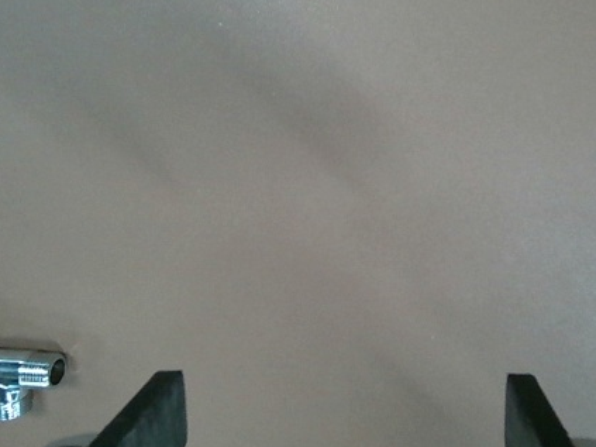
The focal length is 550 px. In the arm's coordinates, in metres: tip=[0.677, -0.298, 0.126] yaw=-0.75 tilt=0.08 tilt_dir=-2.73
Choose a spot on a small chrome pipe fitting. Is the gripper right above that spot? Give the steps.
Small chrome pipe fitting: at (10, 374)
Going straight down, the gripper lands at: (367, 276)
Error right in the image ≈ -0.193 m
Error up in the image ≈ -0.049 m
Image right, in the arm's axes = (cos(yaw), sin(yaw)) = (cos(-0.75), sin(-0.75)) = (0.732, -0.682)
Image up, in the arm's axes = (-sin(yaw), cos(yaw)) = (0.682, 0.732)
Move = error right × image right + error up × image up = -0.193 × (0.732, -0.682) + (-0.049) × (0.682, 0.732) = (-0.175, 0.096) m
Target = tip + move = (0.677, -0.298) + (-0.175, 0.096) = (0.502, -0.202) m
Distance to move = √((-0.175)² + 0.096²) = 0.200 m
Lined up (within 0.02 m)? 0.200 ≥ 0.02, so no
